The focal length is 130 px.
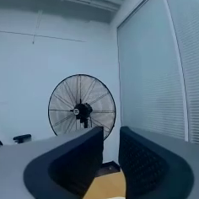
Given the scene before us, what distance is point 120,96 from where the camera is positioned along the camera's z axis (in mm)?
1840

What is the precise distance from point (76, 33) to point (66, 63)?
1.808ft

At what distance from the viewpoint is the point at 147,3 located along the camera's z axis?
43.87 inches

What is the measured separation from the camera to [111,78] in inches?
78.82

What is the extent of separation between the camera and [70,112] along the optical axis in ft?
4.491

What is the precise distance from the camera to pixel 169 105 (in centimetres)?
103.1

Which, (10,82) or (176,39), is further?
(10,82)

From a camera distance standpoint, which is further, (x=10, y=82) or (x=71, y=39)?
(x=71, y=39)

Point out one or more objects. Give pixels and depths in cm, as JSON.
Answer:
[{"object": "narrow slit remains", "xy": [109, 143], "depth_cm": 188.8}]

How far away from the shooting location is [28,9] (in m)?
1.625

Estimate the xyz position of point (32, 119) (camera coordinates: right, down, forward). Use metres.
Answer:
(-0.907, 0.296, 1.703)

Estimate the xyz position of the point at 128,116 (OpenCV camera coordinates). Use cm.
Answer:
(37.2, 22.1, 165.6)

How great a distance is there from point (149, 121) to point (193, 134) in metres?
0.490

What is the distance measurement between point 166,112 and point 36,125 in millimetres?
1599

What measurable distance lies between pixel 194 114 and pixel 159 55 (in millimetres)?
614

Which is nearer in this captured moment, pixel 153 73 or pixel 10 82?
pixel 153 73

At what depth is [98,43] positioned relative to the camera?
1.976 meters

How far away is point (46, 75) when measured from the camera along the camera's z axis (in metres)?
1.755
